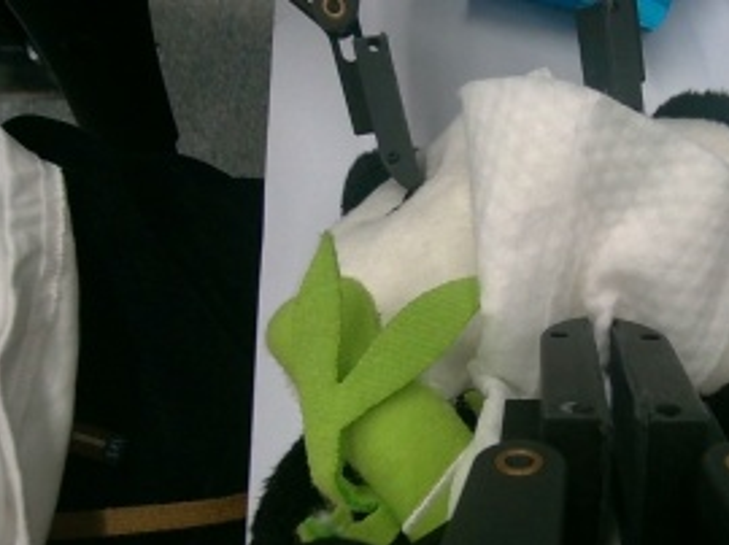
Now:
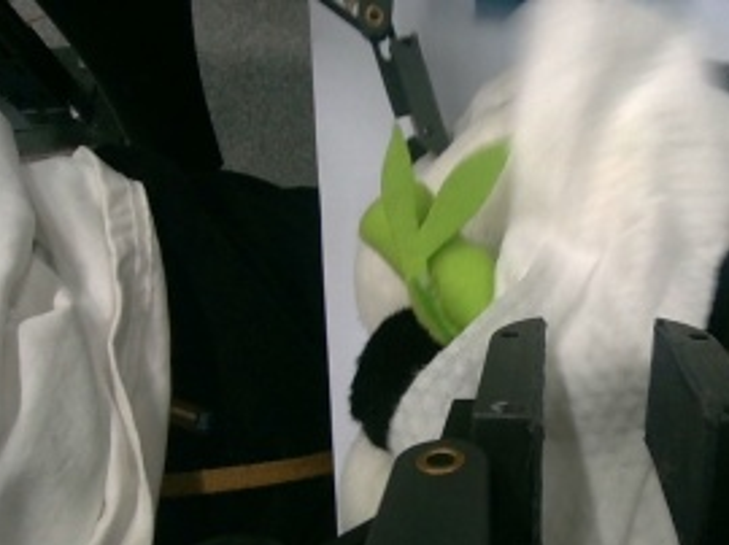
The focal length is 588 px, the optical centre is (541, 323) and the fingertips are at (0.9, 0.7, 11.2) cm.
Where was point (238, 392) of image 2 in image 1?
[157, 418]
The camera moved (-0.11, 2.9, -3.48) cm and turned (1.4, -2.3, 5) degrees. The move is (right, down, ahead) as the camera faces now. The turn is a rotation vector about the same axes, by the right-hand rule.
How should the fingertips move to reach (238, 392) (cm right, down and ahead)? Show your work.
Match in image 1: (157, 418)
Lens distortion: small
With the camera's turn undone = (157, 418) rotated by (-1.4, 2.3, -5) degrees = (198, 462)
Shift in y = 462 - 392 = 70 px
Pixels from centre = 462 - 323 = 139 px
Depth = (focal length * move down - pixels from centre * move ahead) / shift = (588 * 2.9 - 139 * (-3.48)) / 70 = (1705.2 - (-483.72)) / 70 = 2188.92 / 70 = 31.3 cm
Right of the camera = (x - centre x) * depth / focal length = (238 - 541) * 31.3 / 588 = -16.1 cm
Down from the camera = (y - centre y) * depth / focal length = (392 - 323) * 31.3 / 588 = 3.7 cm
Offset = (right, down, depth) - fingertips = (-16.1, 3.7, 31.3) - (0.9, 0.7, 11.2) = (-17.0, 3.0, 20.1) cm
Between the fingers? no
